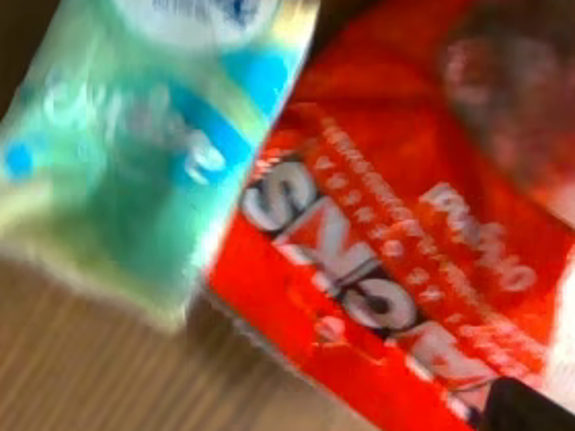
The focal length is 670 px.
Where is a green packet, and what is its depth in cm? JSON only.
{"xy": [101, 189], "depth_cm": 13.8}
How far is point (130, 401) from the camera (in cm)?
17.9
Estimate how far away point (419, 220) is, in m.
0.153
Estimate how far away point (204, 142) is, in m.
0.135
